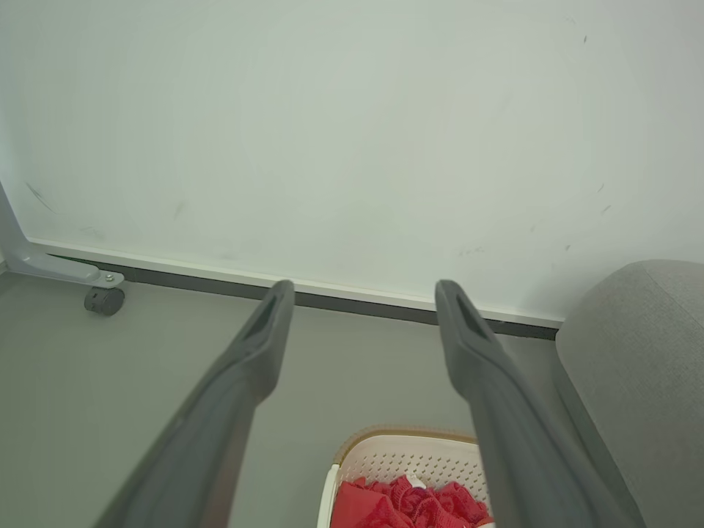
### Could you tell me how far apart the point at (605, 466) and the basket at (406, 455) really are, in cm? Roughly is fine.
Approximately 31cm.

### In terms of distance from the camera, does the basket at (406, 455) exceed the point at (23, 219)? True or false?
False.

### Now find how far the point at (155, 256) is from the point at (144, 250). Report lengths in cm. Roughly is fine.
Approximately 2cm.

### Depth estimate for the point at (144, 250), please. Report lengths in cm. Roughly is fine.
Approximately 69cm.

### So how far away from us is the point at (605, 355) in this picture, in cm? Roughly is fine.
Approximately 52cm.

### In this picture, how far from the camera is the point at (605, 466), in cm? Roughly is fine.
Approximately 48cm.

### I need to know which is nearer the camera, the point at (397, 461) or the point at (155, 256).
The point at (397, 461).

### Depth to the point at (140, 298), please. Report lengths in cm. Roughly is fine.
Approximately 69cm.

